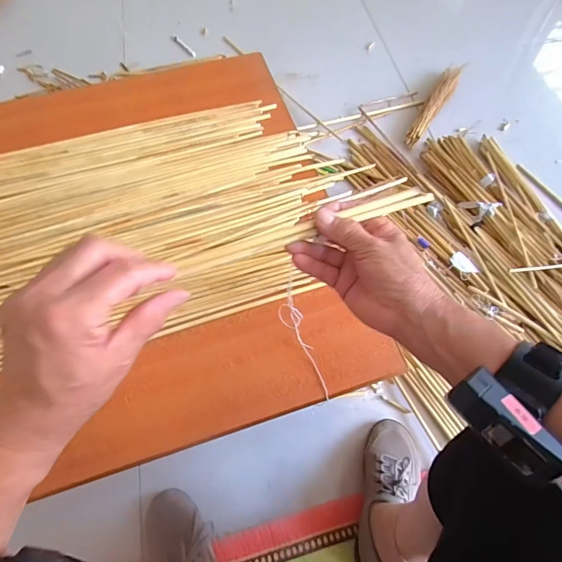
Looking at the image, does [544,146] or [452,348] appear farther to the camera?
[544,146]

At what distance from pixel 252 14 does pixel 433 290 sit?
132.8cm

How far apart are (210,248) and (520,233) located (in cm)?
69.2

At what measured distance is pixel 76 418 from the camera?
0.772ft

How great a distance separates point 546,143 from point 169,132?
98.7cm

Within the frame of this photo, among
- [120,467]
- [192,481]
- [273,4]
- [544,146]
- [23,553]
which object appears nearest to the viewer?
[23,553]

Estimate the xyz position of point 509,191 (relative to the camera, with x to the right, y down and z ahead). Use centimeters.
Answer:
(54.7, -21.5, 91.0)

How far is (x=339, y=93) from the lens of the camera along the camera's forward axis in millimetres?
1093

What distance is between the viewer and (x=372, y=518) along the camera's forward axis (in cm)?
57.4

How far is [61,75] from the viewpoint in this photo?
3.600ft

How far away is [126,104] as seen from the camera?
0.723 m

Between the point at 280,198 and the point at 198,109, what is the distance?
0.889ft

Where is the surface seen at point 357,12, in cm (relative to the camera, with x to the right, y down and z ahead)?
(26.1, -91.1, 129.3)

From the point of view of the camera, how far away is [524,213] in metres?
0.882

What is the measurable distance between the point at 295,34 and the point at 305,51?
9.4cm

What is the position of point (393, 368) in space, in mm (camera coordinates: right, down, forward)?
(152, 118, 515)

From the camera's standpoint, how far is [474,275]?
0.830 metres

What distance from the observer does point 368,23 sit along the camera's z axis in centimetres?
124.8

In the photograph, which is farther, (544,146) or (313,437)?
(544,146)

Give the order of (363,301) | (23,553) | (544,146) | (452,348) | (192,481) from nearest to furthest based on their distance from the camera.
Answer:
(23,553) → (452,348) → (363,301) → (192,481) → (544,146)

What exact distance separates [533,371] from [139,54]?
4.332 ft

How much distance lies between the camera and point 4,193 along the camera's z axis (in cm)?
63.7

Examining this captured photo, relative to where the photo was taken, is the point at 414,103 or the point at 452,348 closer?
the point at 452,348
